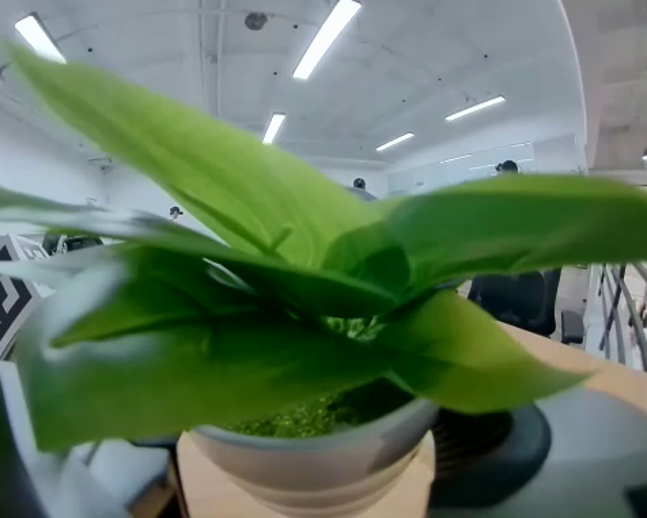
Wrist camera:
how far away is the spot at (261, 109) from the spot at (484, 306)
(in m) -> 4.73 m
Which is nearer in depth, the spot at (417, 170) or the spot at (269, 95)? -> the spot at (269, 95)
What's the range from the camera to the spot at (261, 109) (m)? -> 3.52 m
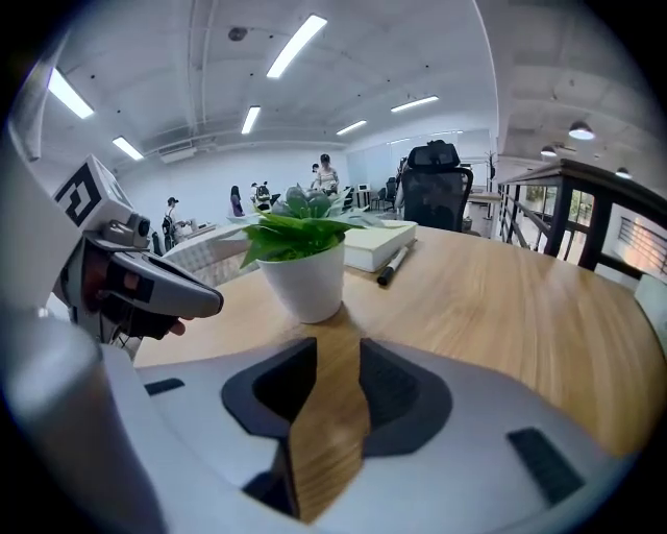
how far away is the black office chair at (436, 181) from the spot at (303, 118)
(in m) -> 5.24 m
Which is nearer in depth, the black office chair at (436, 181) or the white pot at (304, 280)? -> the white pot
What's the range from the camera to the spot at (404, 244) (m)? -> 0.35 m
